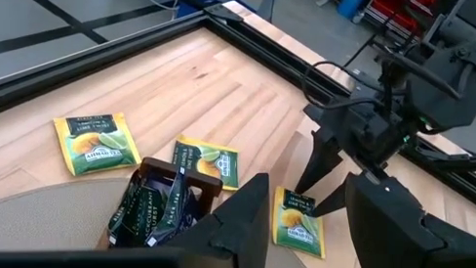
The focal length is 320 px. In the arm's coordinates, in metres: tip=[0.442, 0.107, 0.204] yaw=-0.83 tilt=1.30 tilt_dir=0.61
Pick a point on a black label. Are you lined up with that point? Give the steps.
Black label: pixel (95, 123)
Going straight down, the gripper lands: below the picture
Offset right in the picture ≈ -0.140 m
Offset up in the picture ≈ 0.196 m
Picture right, in the arm's axes = (cos(yaw), sin(yaw)) = (cos(-0.83), sin(-0.83)) = (0.675, -0.738)
Picture up, in the arm's axes = (-sin(yaw), cos(yaw)) = (0.738, 0.675)
Move = offset right * picture right + offset up * picture up = -0.140 * (0.675, -0.738) + 0.196 * (0.738, 0.675) = (0.050, 0.236) m
Target = tip + move = (0.442, 0.107) + (0.050, 0.236) = (0.492, 0.343) m
Length of the move = sqrt(0.050^2 + 0.236^2) = 0.241 m
Lined up (within 0.02 m)? 0.241 >= 0.02, so no
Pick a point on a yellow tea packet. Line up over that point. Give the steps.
Yellow tea packet: pixel (99, 148)
Going straight down, the gripper lands: below the picture
Offset right in the picture ≈ -0.122 m
Offset up in the picture ≈ 0.164 m
Picture right, in the arm's axes = (cos(yaw), sin(yaw)) = (cos(-0.83), sin(-0.83)) = (0.675, -0.738)
Picture up, in the arm's axes = (-sin(yaw), cos(yaw)) = (0.738, 0.675)
Move = offset right * picture right + offset up * picture up = -0.122 * (0.675, -0.738) + 0.164 * (0.738, 0.675) = (0.039, 0.201) m
Target = tip + move = (0.442, 0.107) + (0.039, 0.201) = (0.481, 0.308) m
Length of the move = sqrt(0.039^2 + 0.201^2) = 0.205 m
Lined up already (within 0.02 m)? 0.205 >= 0.02, so no
